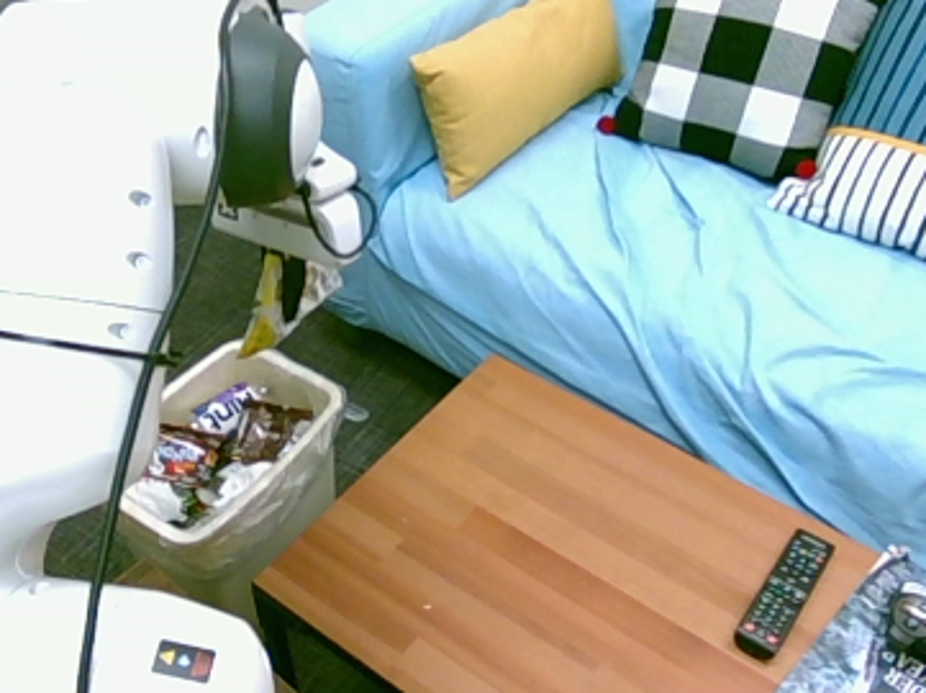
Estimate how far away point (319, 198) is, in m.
1.033
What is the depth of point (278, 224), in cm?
109.9
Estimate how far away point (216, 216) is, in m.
1.157
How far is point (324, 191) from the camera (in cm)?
103.5
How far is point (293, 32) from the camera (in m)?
0.985
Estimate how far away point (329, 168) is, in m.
1.061
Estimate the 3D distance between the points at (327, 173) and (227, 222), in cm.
16.1
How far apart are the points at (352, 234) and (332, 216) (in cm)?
3.7
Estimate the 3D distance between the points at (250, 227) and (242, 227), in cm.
1.3
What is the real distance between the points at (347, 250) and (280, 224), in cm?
8.3
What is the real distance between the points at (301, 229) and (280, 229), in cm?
3.2
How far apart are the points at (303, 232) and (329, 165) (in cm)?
7.6
